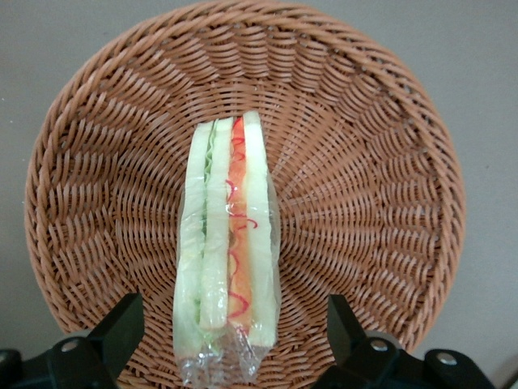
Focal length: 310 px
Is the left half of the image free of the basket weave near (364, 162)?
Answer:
yes
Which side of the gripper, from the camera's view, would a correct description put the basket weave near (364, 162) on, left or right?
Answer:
right
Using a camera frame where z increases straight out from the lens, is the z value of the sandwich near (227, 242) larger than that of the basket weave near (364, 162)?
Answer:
no
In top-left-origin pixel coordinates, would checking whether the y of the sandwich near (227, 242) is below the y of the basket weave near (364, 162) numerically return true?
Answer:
no
